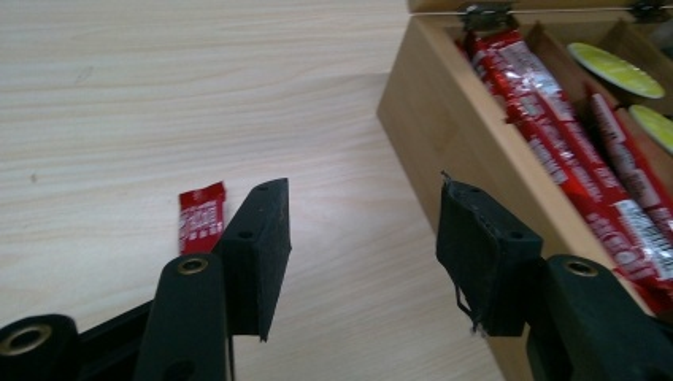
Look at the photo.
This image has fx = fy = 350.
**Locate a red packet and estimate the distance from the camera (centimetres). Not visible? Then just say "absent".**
x=199, y=216, 17.5 centimetres

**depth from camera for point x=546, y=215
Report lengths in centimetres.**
about 12.6 centimetres

